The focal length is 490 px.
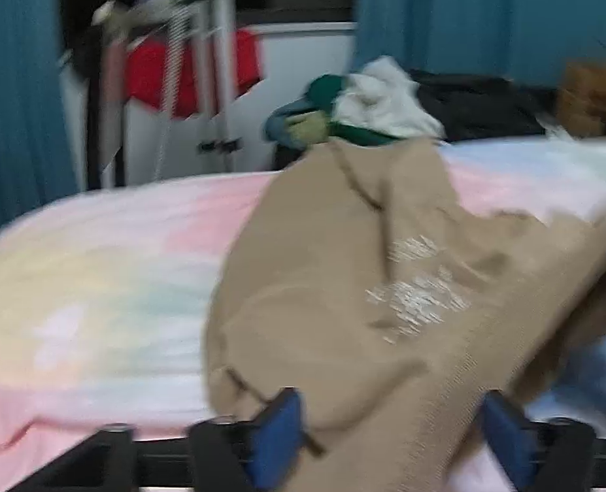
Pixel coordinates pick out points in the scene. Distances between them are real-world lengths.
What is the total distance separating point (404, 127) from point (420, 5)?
674mm

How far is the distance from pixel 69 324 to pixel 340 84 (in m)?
1.29

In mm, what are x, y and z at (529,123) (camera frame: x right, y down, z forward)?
(633, -362, 1251)

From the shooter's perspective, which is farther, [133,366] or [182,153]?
[182,153]

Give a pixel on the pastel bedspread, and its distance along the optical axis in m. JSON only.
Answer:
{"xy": [62, 285], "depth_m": 0.418}

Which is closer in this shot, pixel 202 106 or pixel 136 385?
pixel 136 385

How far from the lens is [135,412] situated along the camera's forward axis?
26.5 centimetres

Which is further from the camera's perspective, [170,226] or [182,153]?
[182,153]

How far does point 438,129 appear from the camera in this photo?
1.20 m

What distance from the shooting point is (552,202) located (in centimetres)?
56.1

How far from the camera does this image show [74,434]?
0.25 m

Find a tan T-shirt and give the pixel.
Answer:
[389,285]

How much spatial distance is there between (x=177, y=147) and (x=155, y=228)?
1.19 meters

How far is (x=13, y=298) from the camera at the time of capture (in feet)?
1.33

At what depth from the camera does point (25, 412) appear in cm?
26.5

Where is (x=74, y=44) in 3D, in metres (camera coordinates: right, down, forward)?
(-0.939, -0.797, 1.661)

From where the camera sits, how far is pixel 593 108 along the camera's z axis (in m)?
1.58

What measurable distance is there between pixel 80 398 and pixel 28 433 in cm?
4.4

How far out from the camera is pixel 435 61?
5.332 ft
